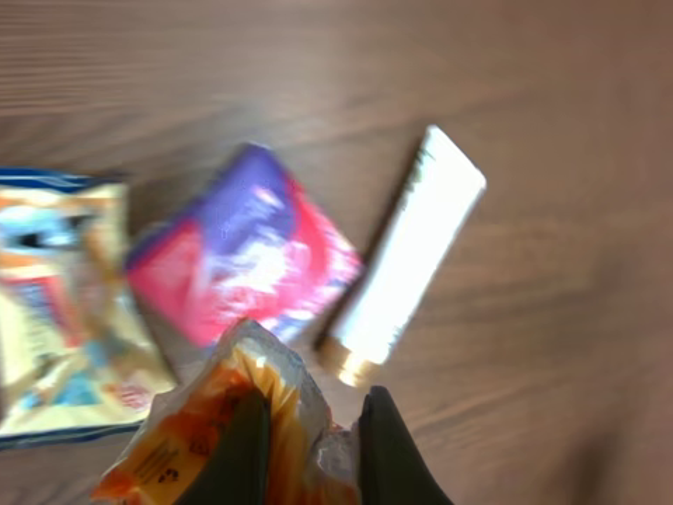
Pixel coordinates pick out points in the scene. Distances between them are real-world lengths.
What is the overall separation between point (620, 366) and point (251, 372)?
0.509m

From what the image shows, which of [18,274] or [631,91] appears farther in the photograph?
[631,91]

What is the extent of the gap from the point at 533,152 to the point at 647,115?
12.8 centimetres

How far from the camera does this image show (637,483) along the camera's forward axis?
0.515 meters

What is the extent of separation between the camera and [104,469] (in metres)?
0.357

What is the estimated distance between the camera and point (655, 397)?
1.662 feet

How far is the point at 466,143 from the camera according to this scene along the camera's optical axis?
0.407m

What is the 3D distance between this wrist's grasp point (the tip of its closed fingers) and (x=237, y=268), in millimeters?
218

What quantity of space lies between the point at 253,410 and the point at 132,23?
1.108ft

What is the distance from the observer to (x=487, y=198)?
42.0 centimetres

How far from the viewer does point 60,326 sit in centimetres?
27.5

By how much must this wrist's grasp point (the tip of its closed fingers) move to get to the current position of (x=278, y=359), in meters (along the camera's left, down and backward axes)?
(0.005, -0.011, -0.003)

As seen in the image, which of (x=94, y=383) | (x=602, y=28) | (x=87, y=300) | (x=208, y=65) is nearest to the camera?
(x=87, y=300)

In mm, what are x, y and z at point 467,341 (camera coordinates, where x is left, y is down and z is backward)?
(-121, 83, -434)

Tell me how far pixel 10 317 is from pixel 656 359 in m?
0.605

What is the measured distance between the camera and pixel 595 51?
1.414 ft

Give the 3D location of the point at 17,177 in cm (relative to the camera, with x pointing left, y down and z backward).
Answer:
(20.0, -4.7, -27.0)

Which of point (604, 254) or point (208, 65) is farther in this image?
point (604, 254)

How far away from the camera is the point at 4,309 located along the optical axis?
309mm

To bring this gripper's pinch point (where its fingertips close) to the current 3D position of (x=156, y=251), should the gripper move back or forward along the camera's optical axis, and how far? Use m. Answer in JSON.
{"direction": "forward", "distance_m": 0.199}

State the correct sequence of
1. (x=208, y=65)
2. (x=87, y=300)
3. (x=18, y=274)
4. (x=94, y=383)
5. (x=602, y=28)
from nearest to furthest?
(x=18, y=274) < (x=87, y=300) < (x=94, y=383) < (x=208, y=65) < (x=602, y=28)

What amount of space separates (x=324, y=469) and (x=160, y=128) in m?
0.326

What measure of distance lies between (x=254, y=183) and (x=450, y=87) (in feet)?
0.660

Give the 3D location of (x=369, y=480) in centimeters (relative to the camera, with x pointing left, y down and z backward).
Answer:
(-0.4, 3.1, -6.2)

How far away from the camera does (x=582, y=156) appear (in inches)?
17.39

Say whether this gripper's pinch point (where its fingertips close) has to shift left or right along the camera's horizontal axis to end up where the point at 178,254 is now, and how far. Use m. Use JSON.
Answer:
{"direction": "left", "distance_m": 0.097}

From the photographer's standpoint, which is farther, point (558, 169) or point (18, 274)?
point (558, 169)
